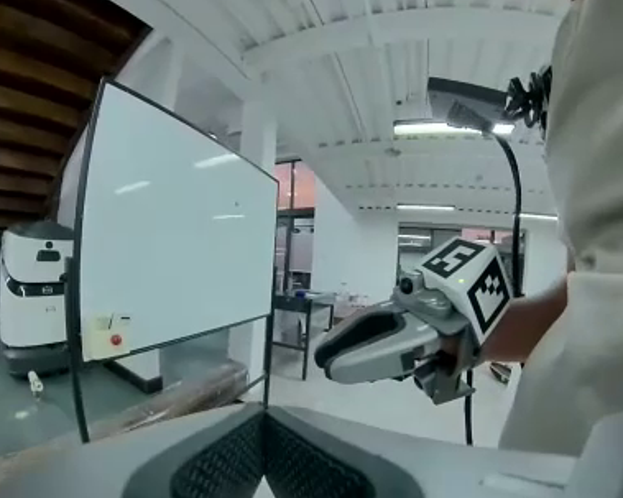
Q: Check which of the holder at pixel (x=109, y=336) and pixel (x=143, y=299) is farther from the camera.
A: Pixel (x=143, y=299).
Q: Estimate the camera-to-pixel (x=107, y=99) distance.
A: 56.1 centimetres.
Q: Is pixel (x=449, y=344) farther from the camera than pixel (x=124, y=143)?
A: No.
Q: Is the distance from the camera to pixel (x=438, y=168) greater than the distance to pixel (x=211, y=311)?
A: Yes.
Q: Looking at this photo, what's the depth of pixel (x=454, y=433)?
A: 154.9 centimetres.
